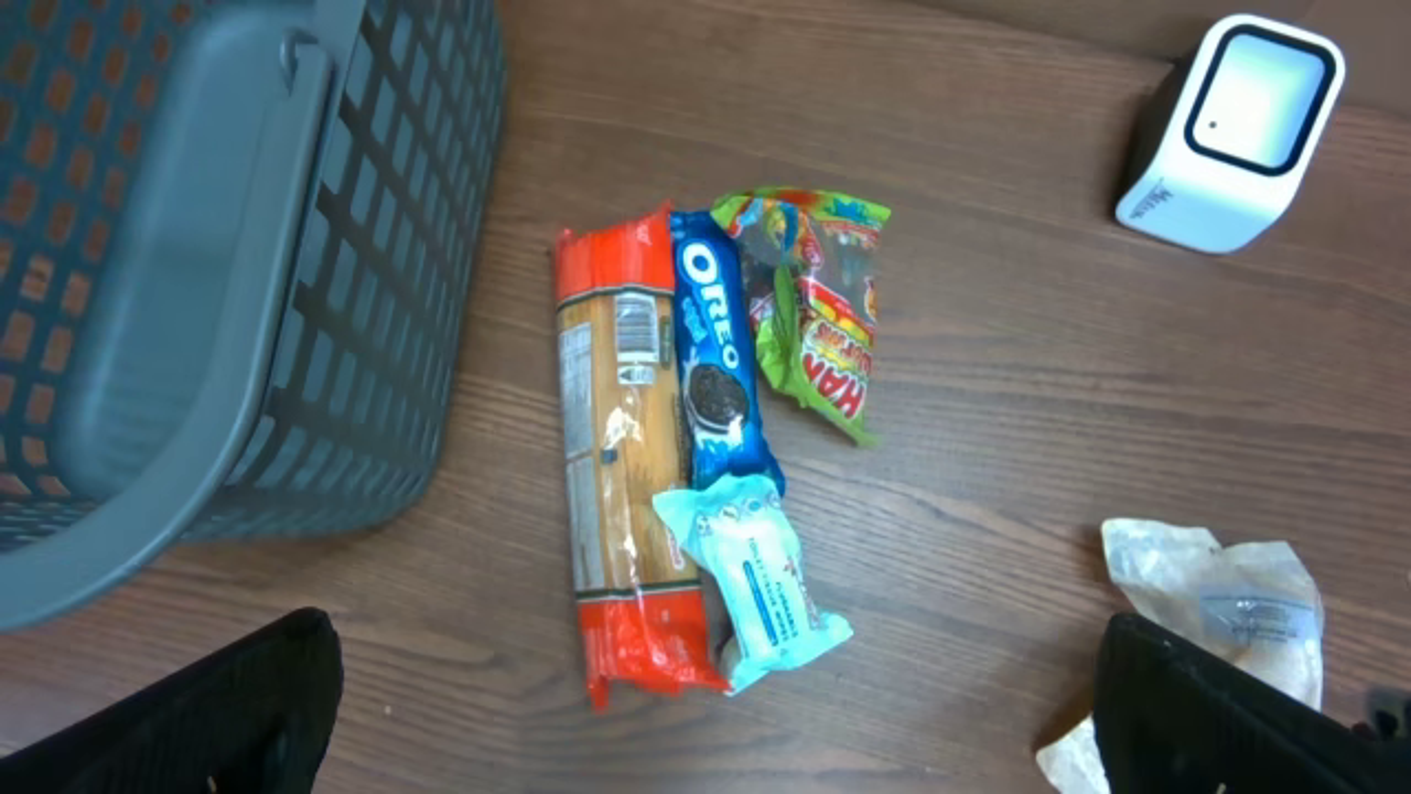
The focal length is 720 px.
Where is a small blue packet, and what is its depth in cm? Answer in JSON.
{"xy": [713, 338], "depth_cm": 44.9}
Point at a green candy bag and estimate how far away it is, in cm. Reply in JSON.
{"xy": [805, 232], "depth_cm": 43.3}
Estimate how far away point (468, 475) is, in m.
0.460
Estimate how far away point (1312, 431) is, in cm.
47.7
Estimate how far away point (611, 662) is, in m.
0.389
